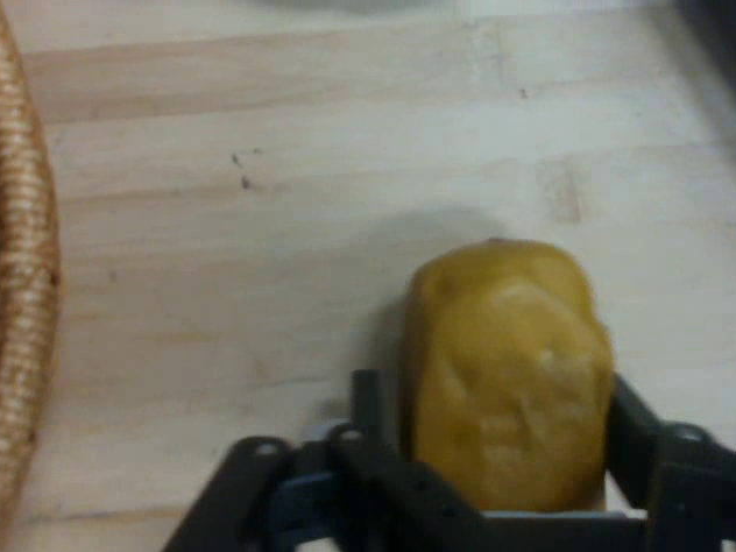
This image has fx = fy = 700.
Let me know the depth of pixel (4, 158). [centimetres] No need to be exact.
That's 16 centimetres.
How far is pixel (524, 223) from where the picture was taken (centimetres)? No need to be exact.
About 23 centimetres.
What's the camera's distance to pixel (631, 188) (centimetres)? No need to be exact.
About 23 centimetres from the camera.
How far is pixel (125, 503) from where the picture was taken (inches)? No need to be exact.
I'd say 8 inches.
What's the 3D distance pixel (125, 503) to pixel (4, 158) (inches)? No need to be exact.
I'd say 4 inches.
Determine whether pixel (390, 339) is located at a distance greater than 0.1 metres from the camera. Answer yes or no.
Yes
